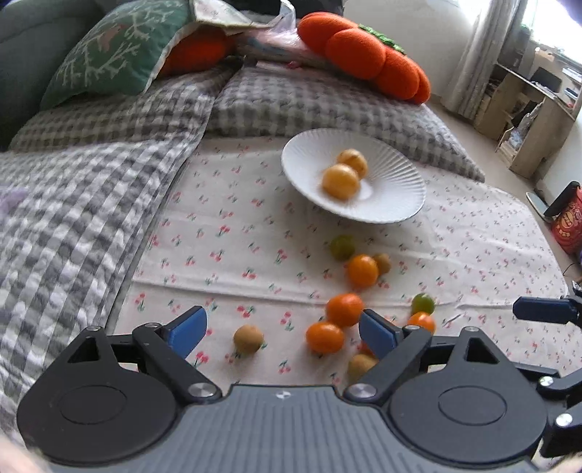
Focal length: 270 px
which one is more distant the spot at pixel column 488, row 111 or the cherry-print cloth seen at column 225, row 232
the spot at pixel column 488, row 111
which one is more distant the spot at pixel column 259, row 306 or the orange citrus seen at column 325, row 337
the spot at pixel column 259, row 306
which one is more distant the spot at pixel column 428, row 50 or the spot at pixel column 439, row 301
the spot at pixel column 428, row 50
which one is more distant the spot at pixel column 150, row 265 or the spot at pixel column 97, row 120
the spot at pixel column 97, row 120
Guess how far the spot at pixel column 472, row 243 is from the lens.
approximately 36 cm
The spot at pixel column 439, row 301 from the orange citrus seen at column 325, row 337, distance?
approximately 16 cm
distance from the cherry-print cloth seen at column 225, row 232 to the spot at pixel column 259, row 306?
approximately 10 cm
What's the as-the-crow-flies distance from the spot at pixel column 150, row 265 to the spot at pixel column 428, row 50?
approximately 253 cm
